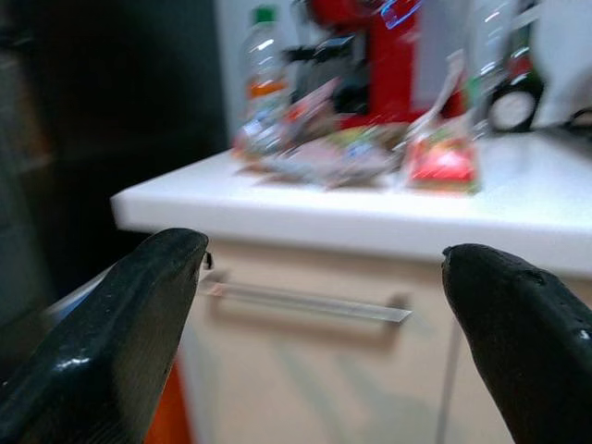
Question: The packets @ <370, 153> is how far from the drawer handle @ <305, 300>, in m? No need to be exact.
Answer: 0.16 m

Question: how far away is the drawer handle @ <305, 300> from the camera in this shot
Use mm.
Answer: 370 mm

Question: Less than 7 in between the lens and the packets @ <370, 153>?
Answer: Nope

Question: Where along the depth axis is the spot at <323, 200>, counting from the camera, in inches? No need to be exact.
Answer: 13 in

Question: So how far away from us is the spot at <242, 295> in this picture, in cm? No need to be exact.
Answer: 39 cm

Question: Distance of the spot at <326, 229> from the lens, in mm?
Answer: 329 mm

